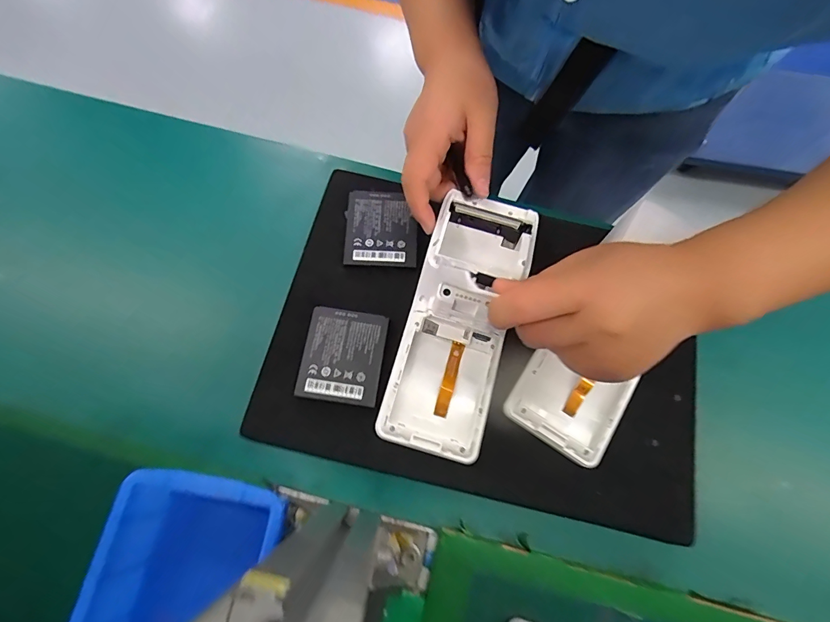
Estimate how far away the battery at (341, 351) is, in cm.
32.3
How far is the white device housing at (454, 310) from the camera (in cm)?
32.1
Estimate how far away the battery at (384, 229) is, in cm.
35.8
